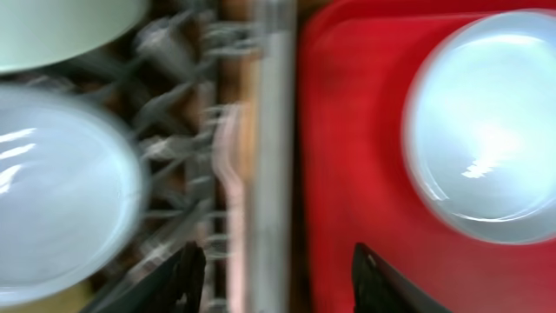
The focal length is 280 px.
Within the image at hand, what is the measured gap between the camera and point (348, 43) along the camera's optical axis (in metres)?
0.229

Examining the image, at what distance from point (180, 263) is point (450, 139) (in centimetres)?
24.0

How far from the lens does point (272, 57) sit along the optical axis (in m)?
0.202

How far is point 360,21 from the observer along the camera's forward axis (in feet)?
0.748

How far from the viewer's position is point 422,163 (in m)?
0.237

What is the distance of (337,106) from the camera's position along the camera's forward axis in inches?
9.12

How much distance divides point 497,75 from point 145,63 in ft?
0.941

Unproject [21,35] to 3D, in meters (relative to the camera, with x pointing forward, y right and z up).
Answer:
(0.120, -0.110, 0.052)

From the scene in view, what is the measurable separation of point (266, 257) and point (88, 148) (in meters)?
0.115

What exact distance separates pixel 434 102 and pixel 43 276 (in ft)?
0.924

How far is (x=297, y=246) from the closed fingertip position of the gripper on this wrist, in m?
0.148

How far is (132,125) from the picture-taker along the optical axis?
0.703 feet

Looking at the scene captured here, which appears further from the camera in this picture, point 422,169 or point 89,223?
point 422,169

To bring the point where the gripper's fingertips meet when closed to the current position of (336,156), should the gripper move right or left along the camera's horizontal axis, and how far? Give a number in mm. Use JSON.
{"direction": "right", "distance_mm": 49}

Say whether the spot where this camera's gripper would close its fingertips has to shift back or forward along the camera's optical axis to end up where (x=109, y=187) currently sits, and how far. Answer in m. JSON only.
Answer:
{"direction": "forward", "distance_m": 0.053}

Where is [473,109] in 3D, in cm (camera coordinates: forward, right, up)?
(23.6, 16.5, 4.1)

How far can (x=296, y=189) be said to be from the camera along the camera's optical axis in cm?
23.3

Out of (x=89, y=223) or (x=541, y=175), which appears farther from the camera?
(x=541, y=175)

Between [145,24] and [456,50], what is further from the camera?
[456,50]

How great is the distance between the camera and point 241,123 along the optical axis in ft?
0.699

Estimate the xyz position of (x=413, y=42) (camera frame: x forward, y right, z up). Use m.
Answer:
(0.232, 0.112, 0.096)

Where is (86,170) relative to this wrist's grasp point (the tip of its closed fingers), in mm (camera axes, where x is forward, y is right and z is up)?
(45, -96, 27)

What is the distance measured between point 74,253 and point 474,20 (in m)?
0.326

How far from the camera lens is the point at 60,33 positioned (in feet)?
0.415

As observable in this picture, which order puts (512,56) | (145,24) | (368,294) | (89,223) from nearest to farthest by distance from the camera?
(368,294) → (89,223) → (145,24) → (512,56)

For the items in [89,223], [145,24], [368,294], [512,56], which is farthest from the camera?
[512,56]

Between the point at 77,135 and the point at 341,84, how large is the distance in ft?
0.603
